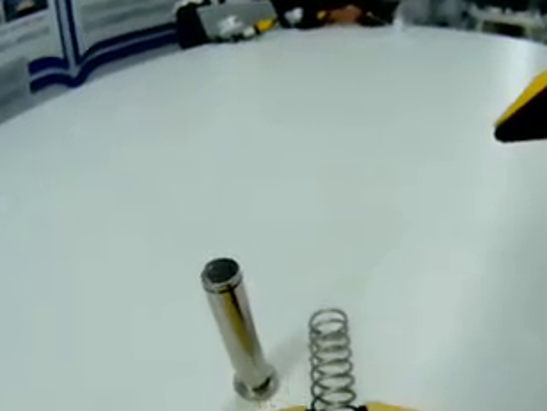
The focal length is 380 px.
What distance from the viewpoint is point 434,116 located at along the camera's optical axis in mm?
364

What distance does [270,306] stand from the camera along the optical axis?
16.7 cm

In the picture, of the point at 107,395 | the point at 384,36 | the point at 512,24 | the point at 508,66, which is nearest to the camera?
the point at 107,395

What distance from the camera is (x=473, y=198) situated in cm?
22.2

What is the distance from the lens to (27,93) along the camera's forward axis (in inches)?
49.67

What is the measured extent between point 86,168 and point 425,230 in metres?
0.322

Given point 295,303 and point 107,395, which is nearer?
point 107,395

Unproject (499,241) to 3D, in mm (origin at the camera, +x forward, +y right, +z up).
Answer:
(182, 126, -19)

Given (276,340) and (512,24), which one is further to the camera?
(512,24)

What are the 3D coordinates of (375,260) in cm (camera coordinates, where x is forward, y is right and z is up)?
(18.4, 5.1, -2.8)

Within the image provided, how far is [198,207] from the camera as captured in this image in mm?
252

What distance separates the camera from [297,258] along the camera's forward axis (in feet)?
0.634

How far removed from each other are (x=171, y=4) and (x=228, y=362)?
2655 millimetres

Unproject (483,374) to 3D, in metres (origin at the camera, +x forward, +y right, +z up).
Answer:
(0.117, 0.079, -0.065)

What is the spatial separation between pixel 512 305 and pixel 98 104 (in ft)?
2.268

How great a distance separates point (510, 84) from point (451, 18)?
309.7cm

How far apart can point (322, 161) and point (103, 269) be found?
0.178 metres

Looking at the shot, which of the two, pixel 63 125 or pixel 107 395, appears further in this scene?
pixel 63 125

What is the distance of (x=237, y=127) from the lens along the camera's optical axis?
0.382m

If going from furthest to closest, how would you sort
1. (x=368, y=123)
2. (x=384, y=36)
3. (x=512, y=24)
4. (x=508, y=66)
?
(x=512, y=24) > (x=384, y=36) > (x=508, y=66) > (x=368, y=123)

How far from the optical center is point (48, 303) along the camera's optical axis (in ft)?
0.608

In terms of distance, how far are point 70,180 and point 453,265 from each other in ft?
1.108

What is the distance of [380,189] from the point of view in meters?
0.244
